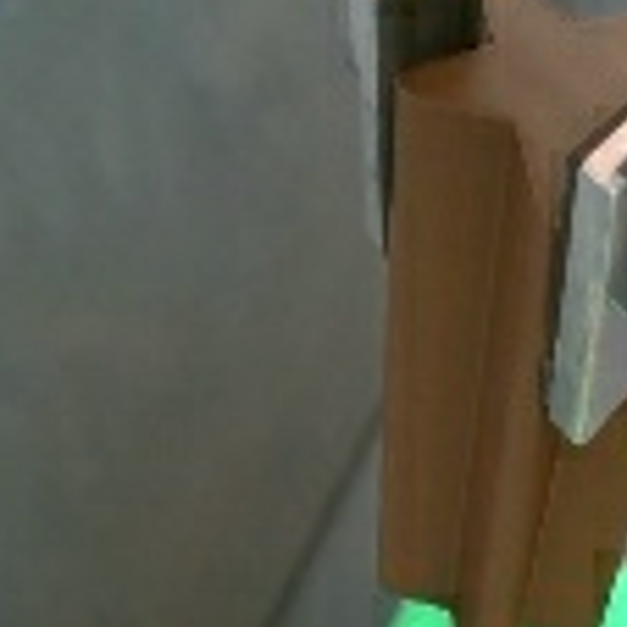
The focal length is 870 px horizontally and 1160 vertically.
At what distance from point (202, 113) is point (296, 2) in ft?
0.254

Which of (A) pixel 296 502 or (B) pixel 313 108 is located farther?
(B) pixel 313 108

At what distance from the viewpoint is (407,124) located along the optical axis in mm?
135

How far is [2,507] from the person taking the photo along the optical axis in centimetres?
32.4

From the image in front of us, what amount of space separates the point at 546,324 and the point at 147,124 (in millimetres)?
283

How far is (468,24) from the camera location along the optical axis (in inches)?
5.55

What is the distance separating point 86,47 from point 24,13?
2.4 centimetres

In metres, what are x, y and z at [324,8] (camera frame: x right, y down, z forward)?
(0.008, -0.115, 0.462)

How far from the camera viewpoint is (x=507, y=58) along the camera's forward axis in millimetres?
142

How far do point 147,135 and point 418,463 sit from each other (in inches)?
9.76

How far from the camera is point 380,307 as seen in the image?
0.445m

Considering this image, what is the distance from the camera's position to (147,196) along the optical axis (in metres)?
0.383

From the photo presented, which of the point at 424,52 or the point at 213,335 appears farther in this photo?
the point at 213,335

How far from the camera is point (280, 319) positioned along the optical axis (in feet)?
1.341

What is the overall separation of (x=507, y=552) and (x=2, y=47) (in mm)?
273

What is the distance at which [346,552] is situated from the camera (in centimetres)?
39.7

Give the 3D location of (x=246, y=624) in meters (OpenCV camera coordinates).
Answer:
(-0.028, 0.099, 0.368)

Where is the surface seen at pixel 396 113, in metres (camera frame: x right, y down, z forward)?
(0.013, -0.023, 0.136)

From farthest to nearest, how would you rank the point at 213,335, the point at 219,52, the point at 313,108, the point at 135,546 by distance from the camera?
1. the point at 313,108
2. the point at 219,52
3. the point at 213,335
4. the point at 135,546

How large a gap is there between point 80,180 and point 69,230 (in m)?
0.017

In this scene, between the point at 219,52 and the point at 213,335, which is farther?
the point at 219,52

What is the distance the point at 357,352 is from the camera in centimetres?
43.2

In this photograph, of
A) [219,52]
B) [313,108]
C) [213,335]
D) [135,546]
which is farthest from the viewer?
[313,108]
